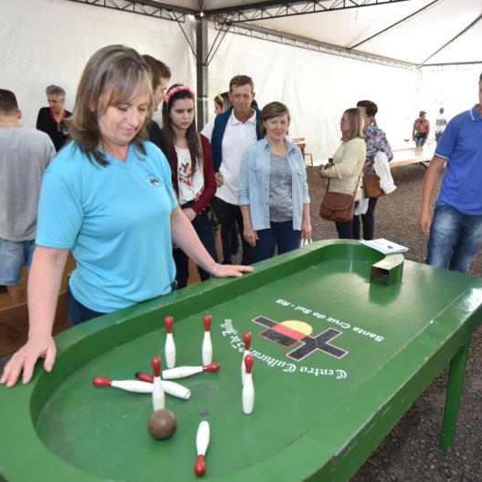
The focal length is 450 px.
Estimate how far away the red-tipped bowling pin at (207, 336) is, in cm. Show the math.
Edges: (207, 314), (206, 365)
Physical size ≈ 16.7 cm
Apparent size = √((207 - 206)² + (365 - 314)²) = 51 px
Depth = focal length × physical size / apparent size = 450 × 16.7 / 51 = 147.4 cm
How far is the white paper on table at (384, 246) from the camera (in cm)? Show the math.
Edges: (359, 241), (408, 249)
Physical size ≈ 27.9 cm
Apparent size = √((408 - 359)² + (249 - 241)²) = 50 px
Depth = focal length × physical size / apparent size = 450 × 27.9 / 50 = 251.1 cm
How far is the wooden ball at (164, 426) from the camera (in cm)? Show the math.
Edges: (162, 408), (162, 440)
Physical size ≈ 8.1 cm
Apparent size = 440 - 408 = 32 px
Depth = focal length × physical size / apparent size = 450 × 8.1 / 32 = 113.9 cm
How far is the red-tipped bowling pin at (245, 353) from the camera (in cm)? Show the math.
Edges: (247, 332), (243, 383)
Physical size ≈ 15.5 cm
Apparent size = √((247 - 243)² + (383 - 332)²) = 51 px
Depth = focal length × physical size / apparent size = 450 × 15.5 / 51 = 136.8 cm
